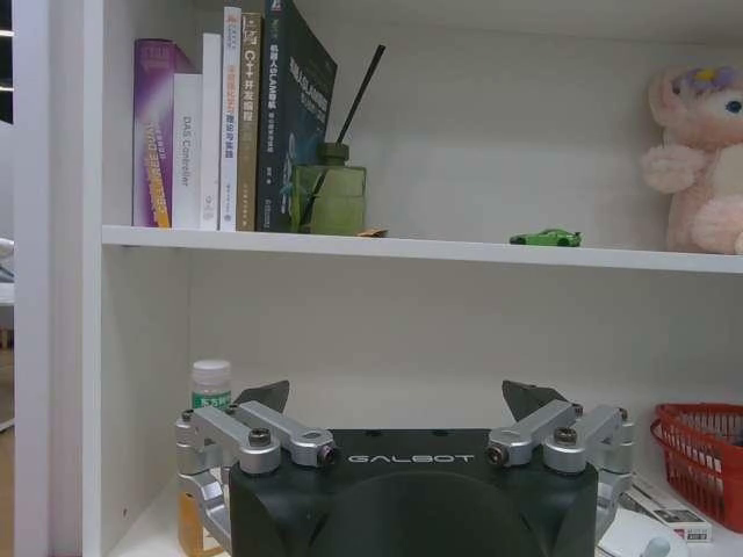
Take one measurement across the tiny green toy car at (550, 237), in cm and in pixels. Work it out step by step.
Physical span ≈ 8.0 cm
Edges: (511, 237), (581, 237)
Span in the image = 581 - 511 = 70 px
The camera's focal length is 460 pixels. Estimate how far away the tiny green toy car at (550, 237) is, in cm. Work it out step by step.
Distance = focal length * physical span / span in the image = 460 * 8.0 / 70 = 52.6 cm
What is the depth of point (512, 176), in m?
0.69
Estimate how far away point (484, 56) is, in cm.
67.4
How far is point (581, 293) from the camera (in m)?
0.71
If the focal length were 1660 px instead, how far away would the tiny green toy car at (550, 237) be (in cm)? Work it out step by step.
Distance = focal length * physical span / span in the image = 1660 * 8.0 / 70 = 189.7 cm
